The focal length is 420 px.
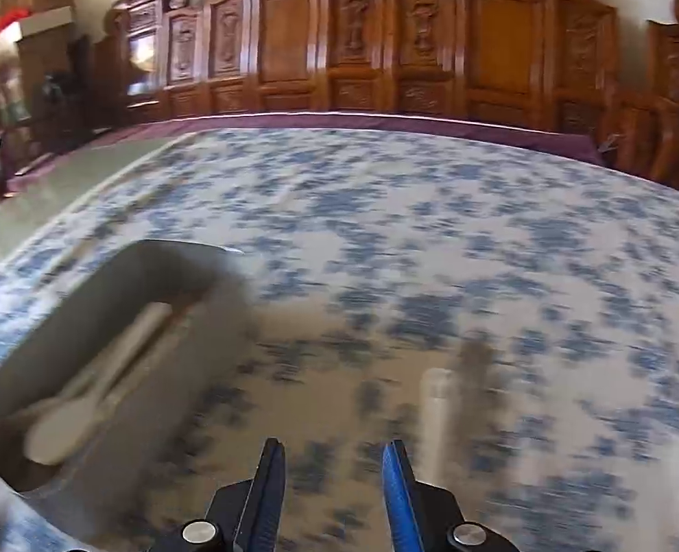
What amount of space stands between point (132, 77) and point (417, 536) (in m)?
2.008

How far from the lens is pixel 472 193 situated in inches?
18.40

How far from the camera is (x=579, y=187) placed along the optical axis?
49.7 centimetres

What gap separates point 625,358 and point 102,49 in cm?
219.6

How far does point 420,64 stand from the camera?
117.7 cm

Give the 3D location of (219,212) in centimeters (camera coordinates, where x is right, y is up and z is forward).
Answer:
(-13.4, 7.4, 46.0)

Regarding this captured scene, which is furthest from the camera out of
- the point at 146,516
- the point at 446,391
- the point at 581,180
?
the point at 581,180

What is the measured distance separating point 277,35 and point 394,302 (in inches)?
52.92

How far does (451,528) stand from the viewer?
76 mm

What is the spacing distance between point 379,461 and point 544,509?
0.303 ft

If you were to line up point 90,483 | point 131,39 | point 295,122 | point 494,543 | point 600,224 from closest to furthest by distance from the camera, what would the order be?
point 494,543 < point 90,483 < point 600,224 < point 295,122 < point 131,39

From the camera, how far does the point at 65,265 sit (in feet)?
1.336

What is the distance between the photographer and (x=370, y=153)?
23.15 inches

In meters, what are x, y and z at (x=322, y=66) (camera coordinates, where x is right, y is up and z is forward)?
(-0.055, 0.706, 1.288)

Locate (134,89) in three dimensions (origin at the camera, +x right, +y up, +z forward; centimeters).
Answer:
(-88.1, 86.3, 158.8)

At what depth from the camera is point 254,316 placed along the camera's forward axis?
0.307m

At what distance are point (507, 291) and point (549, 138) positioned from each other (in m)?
0.931

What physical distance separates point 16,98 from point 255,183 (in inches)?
69.60

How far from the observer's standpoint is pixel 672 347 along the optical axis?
0.254 metres

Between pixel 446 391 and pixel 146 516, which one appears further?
pixel 446 391

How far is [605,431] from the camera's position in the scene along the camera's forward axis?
0.204 metres

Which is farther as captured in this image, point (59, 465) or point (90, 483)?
point (59, 465)

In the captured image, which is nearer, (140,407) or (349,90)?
(140,407)
